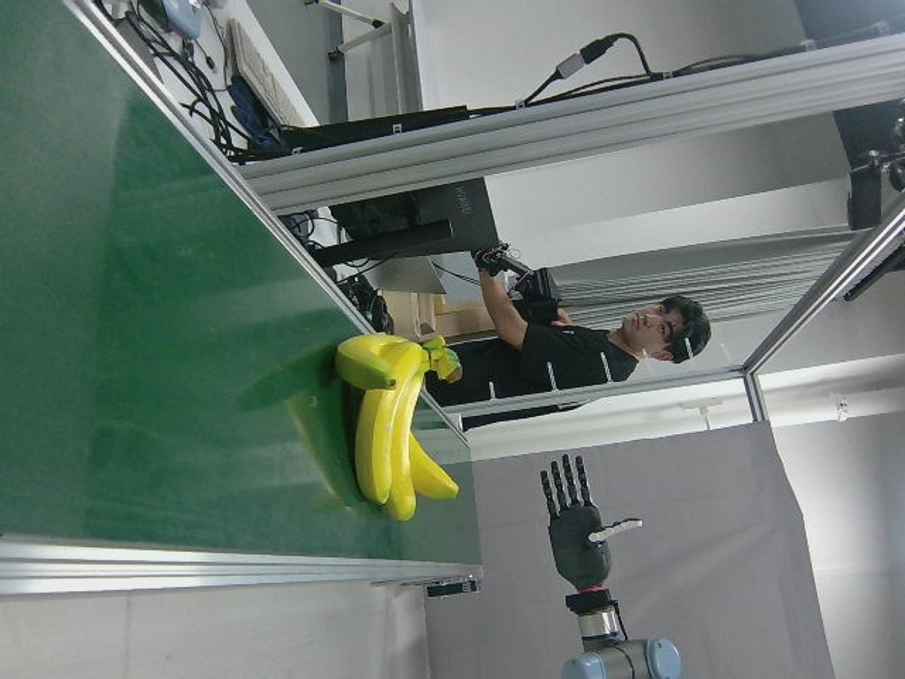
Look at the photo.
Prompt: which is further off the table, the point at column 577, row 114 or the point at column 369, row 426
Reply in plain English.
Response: Of the point at column 577, row 114 and the point at column 369, row 426, the point at column 577, row 114 is higher.

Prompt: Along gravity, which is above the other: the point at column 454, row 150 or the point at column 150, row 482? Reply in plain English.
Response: The one that's higher is the point at column 454, row 150.

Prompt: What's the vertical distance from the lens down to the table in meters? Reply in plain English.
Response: The camera is 0.199 meters above the table.

